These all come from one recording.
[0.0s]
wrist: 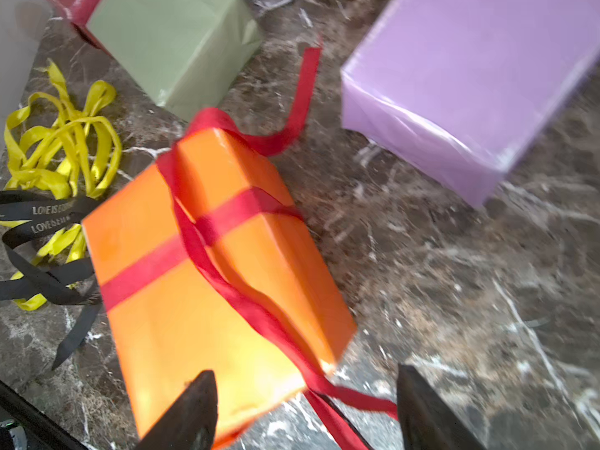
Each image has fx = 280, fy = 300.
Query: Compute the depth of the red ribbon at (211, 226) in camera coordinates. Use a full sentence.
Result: The camera is separated from the red ribbon at (211, 226) by 185mm.
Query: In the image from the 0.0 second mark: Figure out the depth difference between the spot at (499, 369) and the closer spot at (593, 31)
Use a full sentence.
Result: The front-to-back separation from the spot at (593, 31) back to the spot at (499, 369) is 56mm.
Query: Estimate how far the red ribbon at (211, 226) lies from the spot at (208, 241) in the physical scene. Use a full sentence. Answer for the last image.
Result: In the real scene, the spot at (208, 241) and the red ribbon at (211, 226) are separated by 9mm, point to point.
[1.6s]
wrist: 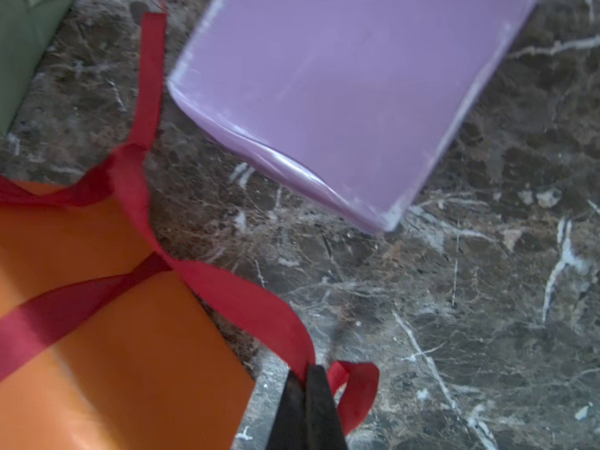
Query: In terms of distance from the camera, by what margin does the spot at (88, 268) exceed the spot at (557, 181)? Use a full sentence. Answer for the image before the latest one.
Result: The additional distance from the camera to the spot at (88, 268), beyond the spot at (557, 181), is 126mm.
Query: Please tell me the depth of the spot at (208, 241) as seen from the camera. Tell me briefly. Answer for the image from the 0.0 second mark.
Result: The spot at (208, 241) appears at a camera distance of 184mm.
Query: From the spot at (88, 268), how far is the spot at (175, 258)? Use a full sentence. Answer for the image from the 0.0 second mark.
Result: distance from the spot at (88, 268) to the spot at (175, 258) is roughly 235mm
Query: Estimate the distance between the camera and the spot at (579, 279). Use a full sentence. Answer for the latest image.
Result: In camera coordinates, the spot at (579, 279) has a depth of 195mm.
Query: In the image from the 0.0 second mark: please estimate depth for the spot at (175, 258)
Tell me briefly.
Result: The spot at (175, 258) appears at a camera distance of 191mm.
